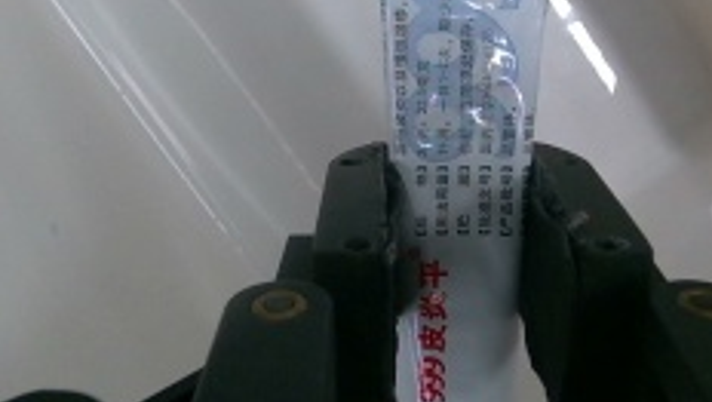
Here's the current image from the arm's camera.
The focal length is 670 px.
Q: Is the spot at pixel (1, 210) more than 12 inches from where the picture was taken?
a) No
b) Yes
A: a)
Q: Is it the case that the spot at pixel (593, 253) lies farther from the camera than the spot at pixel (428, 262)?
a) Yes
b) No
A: b)
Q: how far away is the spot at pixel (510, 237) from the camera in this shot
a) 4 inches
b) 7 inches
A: a)
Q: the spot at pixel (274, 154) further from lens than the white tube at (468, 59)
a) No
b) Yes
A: b)
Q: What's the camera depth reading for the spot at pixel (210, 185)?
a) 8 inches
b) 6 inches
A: a)
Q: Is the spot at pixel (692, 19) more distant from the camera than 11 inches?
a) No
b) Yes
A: a)
